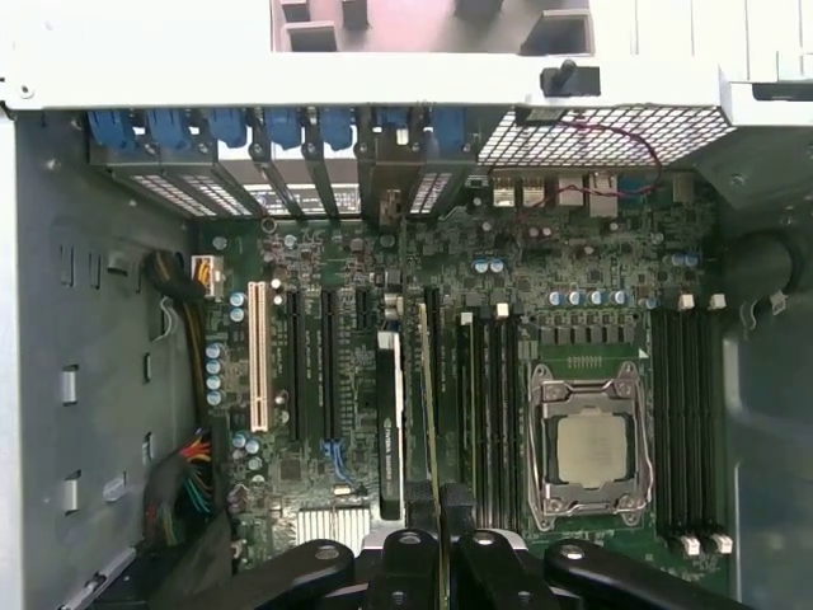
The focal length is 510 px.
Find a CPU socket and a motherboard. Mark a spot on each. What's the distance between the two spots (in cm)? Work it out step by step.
CPU socket: at (588, 456), depth ≈ 30.5 cm
Motherboard: at (510, 350), depth ≈ 30.8 cm
Offset across the image ≈ 8.1 cm
Depth offset = 30.8 − 30.5 = 0.3 cm
Straight-line distance = √(offset across the image² + depth offset²) = √(8.1² + 0.3²) = 8.1 cm
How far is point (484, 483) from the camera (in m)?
0.305
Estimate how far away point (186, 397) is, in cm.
28.6
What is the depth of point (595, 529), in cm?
31.1
